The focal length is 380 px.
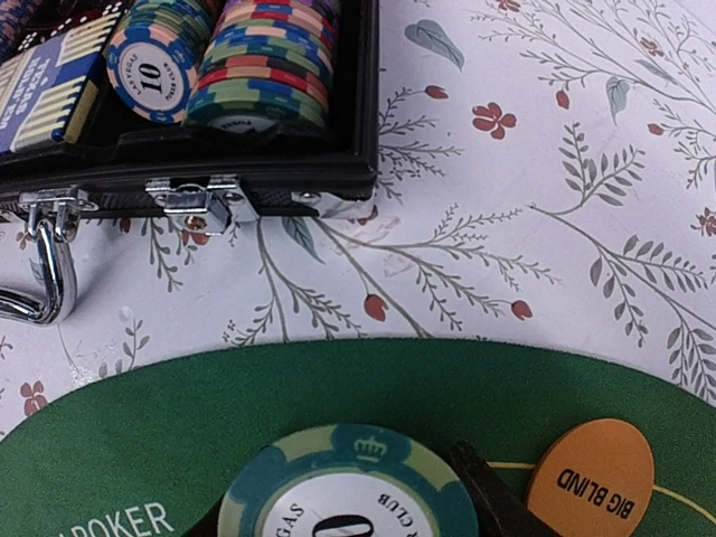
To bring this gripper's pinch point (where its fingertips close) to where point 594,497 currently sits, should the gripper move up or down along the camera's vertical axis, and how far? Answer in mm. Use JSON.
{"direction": "down", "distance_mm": 18}

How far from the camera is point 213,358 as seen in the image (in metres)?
0.103

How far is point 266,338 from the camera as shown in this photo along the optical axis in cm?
10.7

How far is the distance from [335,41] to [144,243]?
89 mm

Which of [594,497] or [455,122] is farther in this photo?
[455,122]

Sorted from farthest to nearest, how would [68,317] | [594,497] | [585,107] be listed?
[585,107] > [68,317] > [594,497]

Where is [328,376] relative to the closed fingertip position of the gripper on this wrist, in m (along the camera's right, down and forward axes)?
(-0.010, -0.022, 0.008)

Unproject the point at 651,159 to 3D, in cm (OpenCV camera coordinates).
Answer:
(12.2, -4.4, 12.3)

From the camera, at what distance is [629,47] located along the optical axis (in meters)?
0.141

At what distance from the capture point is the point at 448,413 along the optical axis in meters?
0.098

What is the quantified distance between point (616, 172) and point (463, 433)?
0.362 feet

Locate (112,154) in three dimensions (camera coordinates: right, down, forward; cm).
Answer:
(-6.6, -3.0, 8.4)

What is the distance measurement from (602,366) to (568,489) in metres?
0.040

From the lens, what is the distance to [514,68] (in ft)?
0.437

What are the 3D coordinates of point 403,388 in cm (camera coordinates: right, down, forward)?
(1.2, 3.4, 10.1)

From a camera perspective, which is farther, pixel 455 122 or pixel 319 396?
pixel 455 122

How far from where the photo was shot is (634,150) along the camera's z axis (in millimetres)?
123

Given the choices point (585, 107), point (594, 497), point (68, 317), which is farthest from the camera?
point (585, 107)

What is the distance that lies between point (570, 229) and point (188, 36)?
0.138m

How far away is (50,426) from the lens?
0.314 feet

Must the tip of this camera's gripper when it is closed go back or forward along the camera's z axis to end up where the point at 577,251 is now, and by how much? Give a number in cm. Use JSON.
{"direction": "forward", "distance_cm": 1.9}

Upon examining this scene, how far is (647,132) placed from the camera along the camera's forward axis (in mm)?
126

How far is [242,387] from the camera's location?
0.331ft

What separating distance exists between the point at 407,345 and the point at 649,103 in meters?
0.159

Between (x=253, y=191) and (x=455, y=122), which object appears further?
(x=455, y=122)

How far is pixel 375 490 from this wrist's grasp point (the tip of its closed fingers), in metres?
0.038

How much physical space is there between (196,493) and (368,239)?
0.093 meters
